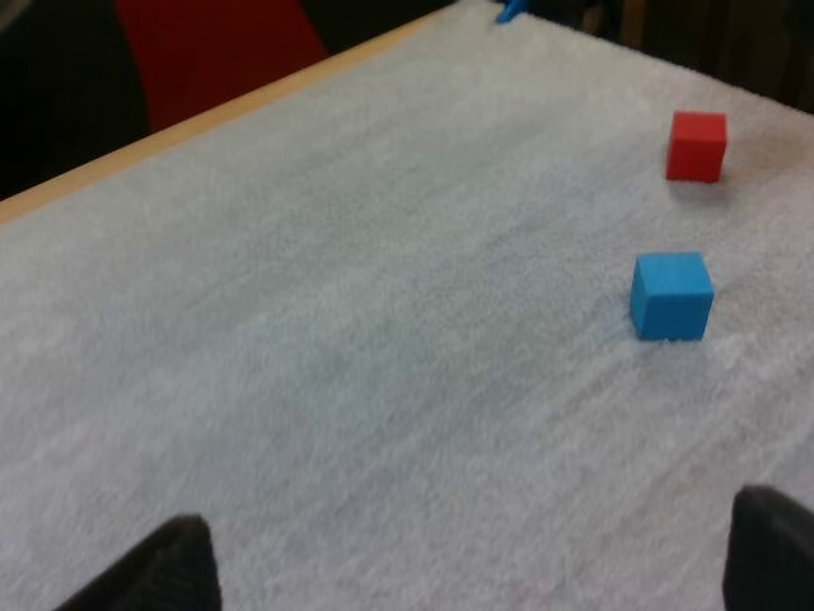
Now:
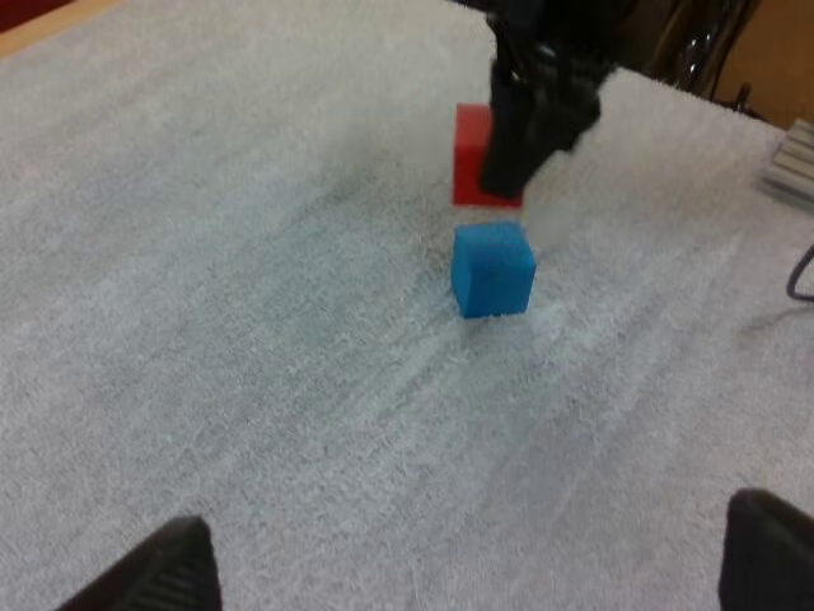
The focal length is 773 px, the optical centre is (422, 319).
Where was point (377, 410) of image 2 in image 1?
[546, 414]
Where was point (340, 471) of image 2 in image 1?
[507, 462]
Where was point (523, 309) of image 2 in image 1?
[699, 337]
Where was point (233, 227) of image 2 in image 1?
[435, 248]
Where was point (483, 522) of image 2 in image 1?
[639, 525]
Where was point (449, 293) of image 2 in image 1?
[626, 316]
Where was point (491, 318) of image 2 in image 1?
[666, 343]
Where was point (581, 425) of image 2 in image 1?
[748, 451]
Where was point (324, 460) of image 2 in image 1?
[495, 450]
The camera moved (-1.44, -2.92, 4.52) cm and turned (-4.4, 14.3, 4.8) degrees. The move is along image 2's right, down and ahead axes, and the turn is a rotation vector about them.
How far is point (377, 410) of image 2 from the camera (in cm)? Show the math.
Match in image 1: (546, 414)
Lens distortion: small
Without the rotation = (546, 414) rotated by (4.4, -14.3, -4.8) degrees = (357, 351)
Disparity in y = 351 - 410 = -59 px
Pixels from centre = 351 - 319 = 32 px
Depth = (focal length · move down - pixels from centre · move ahead) / disparity = (773 · (-2.92) - 32 · 4.52) / (-59) = (-2257.16 - 144.64) / (-59) = -2401.8 / (-59) = 40.7 cm
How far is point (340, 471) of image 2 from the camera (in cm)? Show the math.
Match in image 1: (507, 462)
Lens distortion: small
Without the rotation = (507, 462) rotated by (4.4, -14.3, -4.8) degrees = (322, 402)
Disparity in y = 402 - 471 = -69 px
Pixels from centre = 402 - 319 = 83 px
Depth = (focal length · move down - pixels from centre · move ahead) / disparity = (773 · (-2.92) - 83 · 4.52) / (-69) = (-2257.16 - 375.16) / (-69) = -2632.32 / (-69) = 38.1 cm
